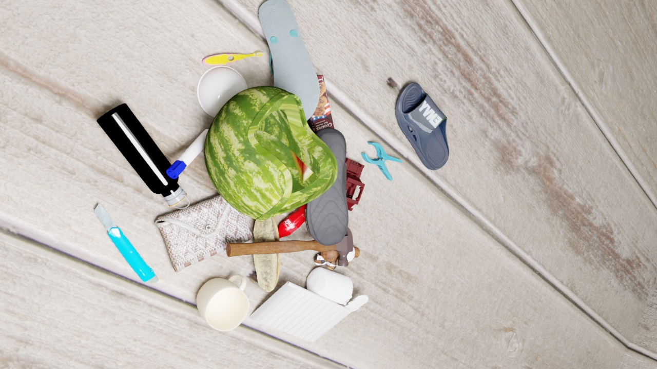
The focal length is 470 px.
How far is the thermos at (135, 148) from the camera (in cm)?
90.7
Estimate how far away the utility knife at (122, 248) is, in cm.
93.6
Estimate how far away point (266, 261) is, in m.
1.05
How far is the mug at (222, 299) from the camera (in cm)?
102.1
